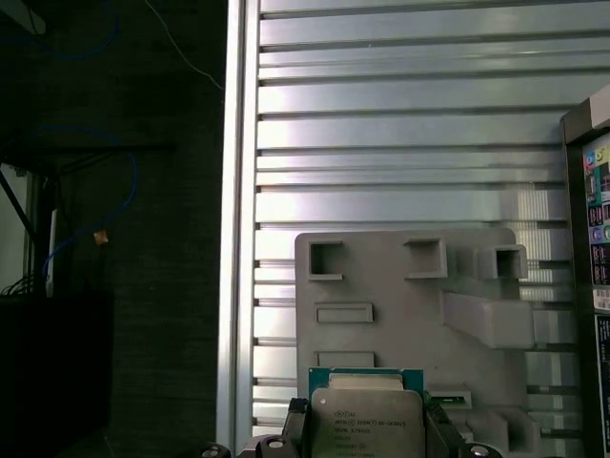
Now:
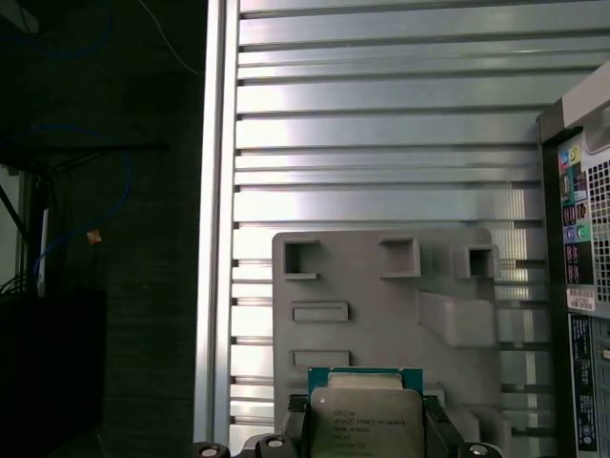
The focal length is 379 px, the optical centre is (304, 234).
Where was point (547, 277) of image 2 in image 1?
[573, 277]
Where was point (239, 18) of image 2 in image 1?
[259, 18]
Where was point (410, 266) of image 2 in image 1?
[436, 267]
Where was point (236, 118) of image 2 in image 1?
[258, 119]
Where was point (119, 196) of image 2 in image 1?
[126, 196]
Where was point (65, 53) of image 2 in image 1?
[72, 54]
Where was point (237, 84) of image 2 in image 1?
[258, 84]
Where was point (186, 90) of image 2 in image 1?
[193, 90]
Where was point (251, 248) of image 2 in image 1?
[272, 249]
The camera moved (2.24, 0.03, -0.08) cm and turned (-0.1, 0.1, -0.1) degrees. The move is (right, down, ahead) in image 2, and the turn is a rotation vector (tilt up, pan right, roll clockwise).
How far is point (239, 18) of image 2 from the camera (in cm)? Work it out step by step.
In image 1: (259, 18)
Lens distortion: small
With the camera's turn undone = (259, 18) rotated by (0.1, -0.1, 0.1) degrees = (259, 17)
Shift in x = 259 − 239 = 20 px
Pixels from centre = 259 − 304 = -45 px
Depth = (focal length × move right − pixels from centre × move ahead) ÷ shift = (379 × 2.24 − (-45) × (-0.08)) ÷ 20 = (848.96 − 3.6) ÷ 20 = 845.36 ÷ 20 = 42.3 cm
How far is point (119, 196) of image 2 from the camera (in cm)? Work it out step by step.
In image 1: (126, 196)
Lens distortion: small
With the camera's turn undone = (126, 196) rotated by (0.1, -0.1, 0.1) degrees = (125, 195)
Shift in x = 125 − 119 = 6 px, too small to triangulate
Estimated depth ≈ 136.6 cm
